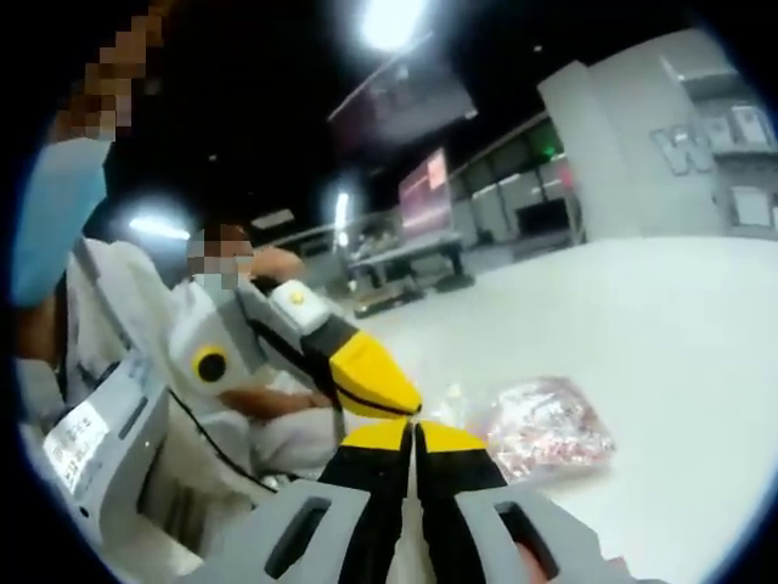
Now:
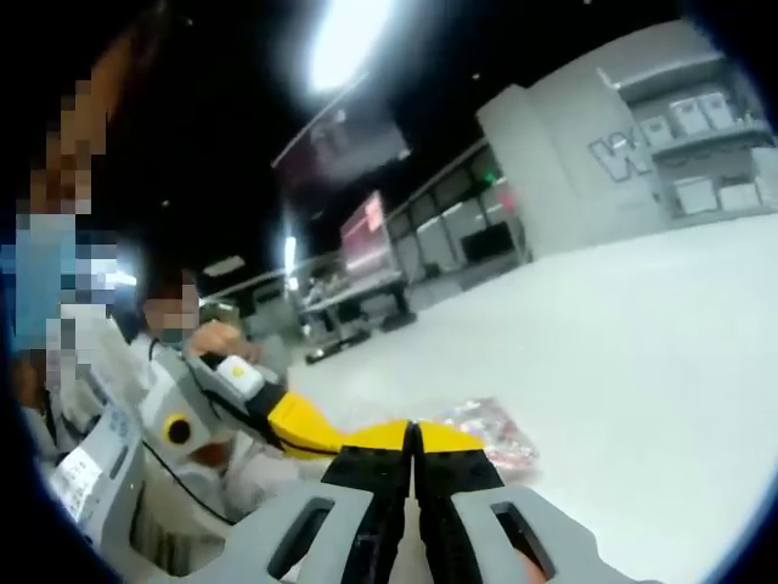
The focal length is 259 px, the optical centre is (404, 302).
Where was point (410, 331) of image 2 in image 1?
[464, 295]
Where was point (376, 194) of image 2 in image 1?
[440, 151]
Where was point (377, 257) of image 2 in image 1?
[436, 216]
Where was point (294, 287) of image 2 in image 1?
[343, 243]
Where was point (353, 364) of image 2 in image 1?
[401, 324]
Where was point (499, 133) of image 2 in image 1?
[560, 108]
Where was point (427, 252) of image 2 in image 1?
[481, 219]
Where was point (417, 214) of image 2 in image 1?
[473, 180]
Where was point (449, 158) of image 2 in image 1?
[508, 127]
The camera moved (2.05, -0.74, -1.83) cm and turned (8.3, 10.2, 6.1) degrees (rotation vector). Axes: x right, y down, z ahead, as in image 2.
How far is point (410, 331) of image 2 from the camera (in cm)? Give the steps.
Same point in image 1: (464, 295)
Lens distortion: small
Without the rotation = (464, 295) rotated by (-8.3, -10.2, -6.1) degrees = (418, 329)
Shift in x = 418 − 410 = 8 px, too small to triangulate
Depth ≈ 56.5 cm
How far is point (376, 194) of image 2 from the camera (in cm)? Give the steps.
Same point in image 1: (440, 151)
Lens distortion: too large to triangulate
Depth ≈ 70.2 cm
